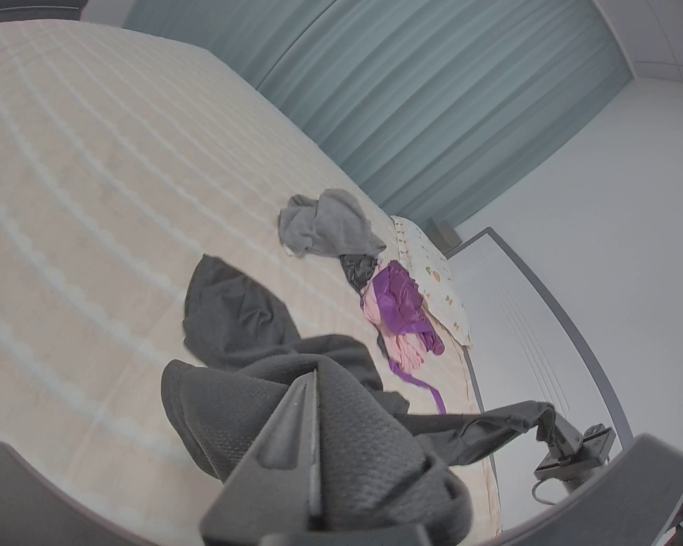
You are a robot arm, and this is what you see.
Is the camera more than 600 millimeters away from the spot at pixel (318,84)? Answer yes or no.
yes
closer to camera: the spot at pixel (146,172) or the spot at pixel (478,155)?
the spot at pixel (146,172)
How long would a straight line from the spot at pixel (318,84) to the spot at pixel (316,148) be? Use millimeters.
about 559 millimeters
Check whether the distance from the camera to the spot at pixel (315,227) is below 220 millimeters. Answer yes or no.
no
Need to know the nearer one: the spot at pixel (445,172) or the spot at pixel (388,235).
the spot at pixel (388,235)
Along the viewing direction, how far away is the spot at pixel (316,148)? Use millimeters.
about 1096 millimeters
